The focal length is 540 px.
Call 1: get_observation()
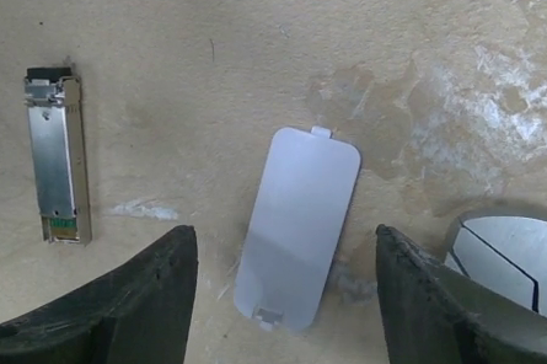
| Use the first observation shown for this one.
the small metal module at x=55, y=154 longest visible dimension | 6 cm |
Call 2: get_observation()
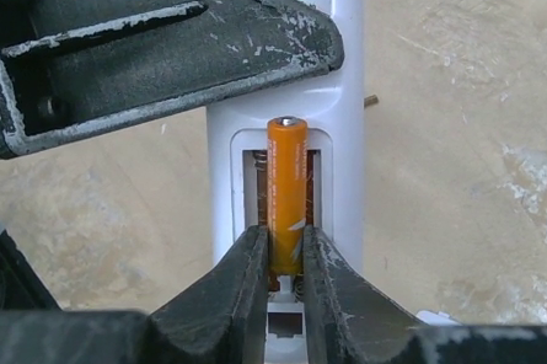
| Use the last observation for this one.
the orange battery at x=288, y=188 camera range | 13 cm |
